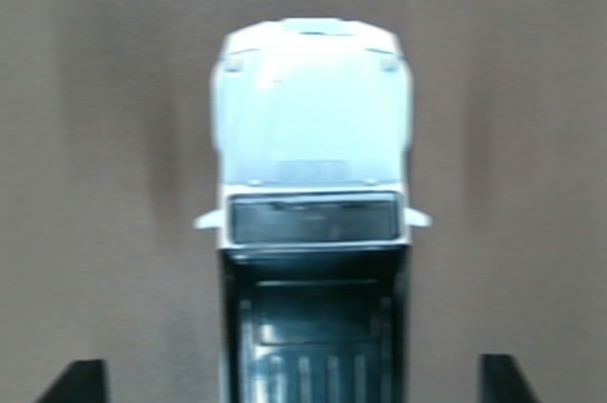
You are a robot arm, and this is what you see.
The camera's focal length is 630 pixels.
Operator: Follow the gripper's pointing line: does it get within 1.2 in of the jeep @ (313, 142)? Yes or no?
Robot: no
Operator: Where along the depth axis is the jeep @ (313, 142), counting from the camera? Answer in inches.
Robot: 6.3
